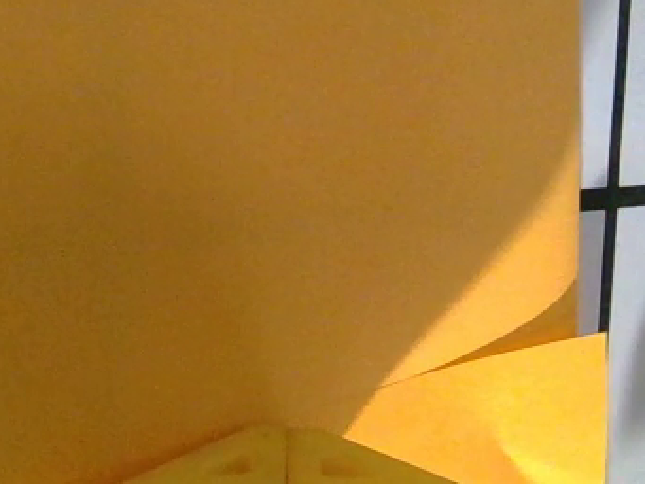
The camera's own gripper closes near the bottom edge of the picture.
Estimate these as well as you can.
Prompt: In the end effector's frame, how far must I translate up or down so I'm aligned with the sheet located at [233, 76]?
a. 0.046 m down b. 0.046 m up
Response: b. 0.046 m up

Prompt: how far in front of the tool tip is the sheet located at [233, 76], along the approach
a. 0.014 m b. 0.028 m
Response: a. 0.014 m

